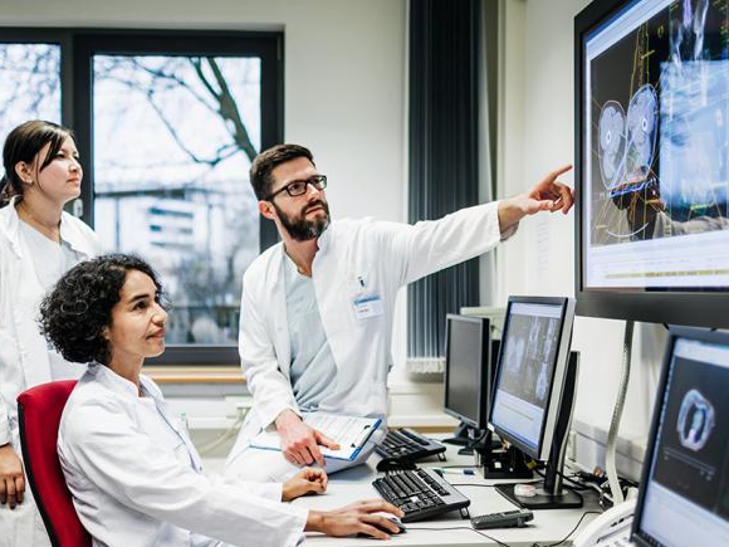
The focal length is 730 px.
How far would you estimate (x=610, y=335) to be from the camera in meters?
2.09

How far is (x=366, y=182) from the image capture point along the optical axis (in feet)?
10.5

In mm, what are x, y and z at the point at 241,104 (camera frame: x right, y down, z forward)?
(-567, -778, 3339)

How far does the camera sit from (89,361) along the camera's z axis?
1517mm

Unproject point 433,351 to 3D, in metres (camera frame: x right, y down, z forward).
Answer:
(0.28, 0.33, 3.07)

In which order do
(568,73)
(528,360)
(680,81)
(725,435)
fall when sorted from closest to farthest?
(725,435), (680,81), (528,360), (568,73)

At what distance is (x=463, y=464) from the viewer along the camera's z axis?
2023 millimetres

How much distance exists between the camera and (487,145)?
303cm

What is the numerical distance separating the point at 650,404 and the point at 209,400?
187cm

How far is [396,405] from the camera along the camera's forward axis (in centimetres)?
312

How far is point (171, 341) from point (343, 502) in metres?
1.89

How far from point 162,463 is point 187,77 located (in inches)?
92.7

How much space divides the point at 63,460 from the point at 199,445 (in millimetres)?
1773

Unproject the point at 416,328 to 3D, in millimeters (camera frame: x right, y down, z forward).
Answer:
(215, 231, 3064)

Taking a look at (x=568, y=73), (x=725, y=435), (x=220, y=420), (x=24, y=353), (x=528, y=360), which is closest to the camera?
(x=725, y=435)

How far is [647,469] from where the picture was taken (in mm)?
1048

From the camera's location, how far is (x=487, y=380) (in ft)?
6.57

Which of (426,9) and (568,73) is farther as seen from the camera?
(426,9)

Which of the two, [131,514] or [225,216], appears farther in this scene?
[225,216]

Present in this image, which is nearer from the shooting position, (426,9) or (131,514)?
(131,514)

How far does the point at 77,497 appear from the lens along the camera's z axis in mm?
1374

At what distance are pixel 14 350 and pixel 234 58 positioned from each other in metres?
1.84

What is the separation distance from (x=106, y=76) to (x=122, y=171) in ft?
1.45
